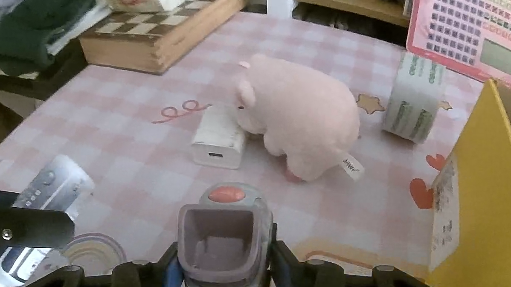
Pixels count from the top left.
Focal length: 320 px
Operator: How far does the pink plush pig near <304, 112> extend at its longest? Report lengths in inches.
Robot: 4.1 inches
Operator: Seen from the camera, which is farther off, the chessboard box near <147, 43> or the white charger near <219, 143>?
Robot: The chessboard box
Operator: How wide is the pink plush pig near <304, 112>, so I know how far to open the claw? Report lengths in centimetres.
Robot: 7.1 centimetres
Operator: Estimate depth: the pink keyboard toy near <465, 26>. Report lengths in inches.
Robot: 13.1 inches
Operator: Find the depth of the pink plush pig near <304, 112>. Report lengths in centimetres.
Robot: 22.2 centimetres
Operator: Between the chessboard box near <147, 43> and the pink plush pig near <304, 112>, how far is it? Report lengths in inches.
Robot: 9.1 inches
